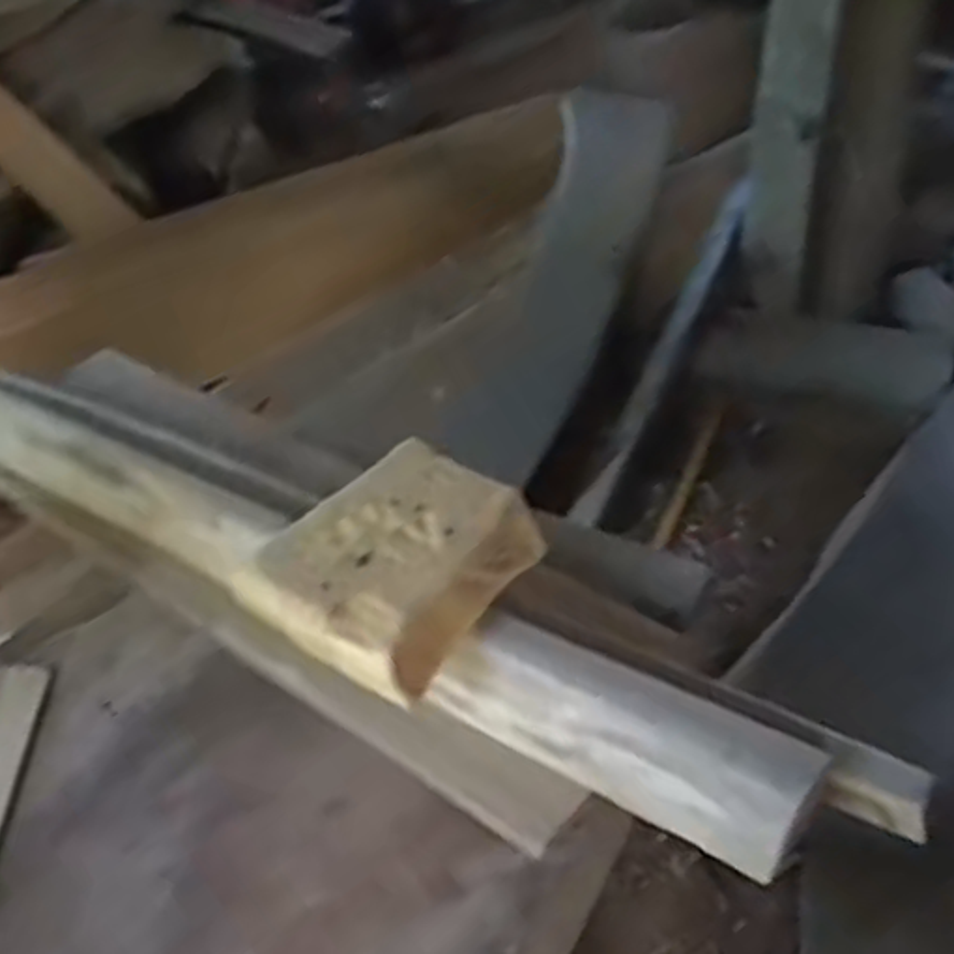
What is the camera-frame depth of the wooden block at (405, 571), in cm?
58.1
